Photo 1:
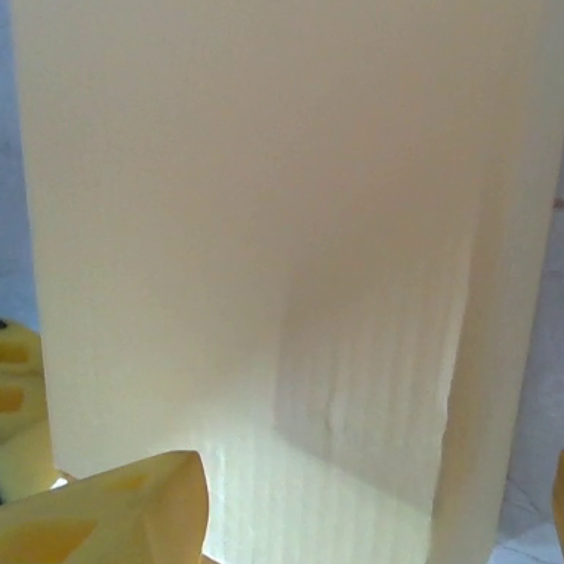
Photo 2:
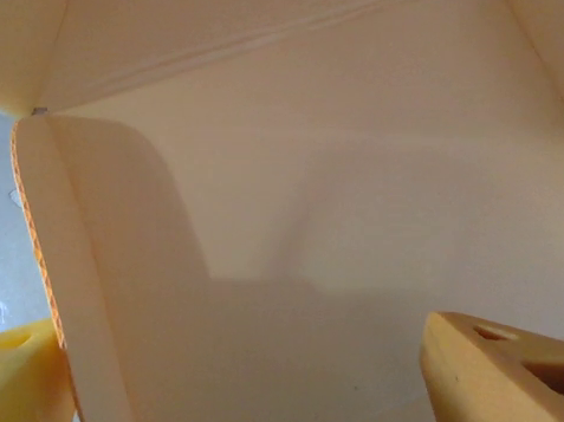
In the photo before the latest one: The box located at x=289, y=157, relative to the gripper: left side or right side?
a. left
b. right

a.

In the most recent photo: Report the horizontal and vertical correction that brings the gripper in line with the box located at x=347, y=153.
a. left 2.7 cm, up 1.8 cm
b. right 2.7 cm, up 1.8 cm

b.

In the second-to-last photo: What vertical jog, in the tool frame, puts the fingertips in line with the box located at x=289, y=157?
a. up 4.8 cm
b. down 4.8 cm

a.

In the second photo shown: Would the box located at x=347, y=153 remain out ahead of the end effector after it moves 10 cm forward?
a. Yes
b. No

b.

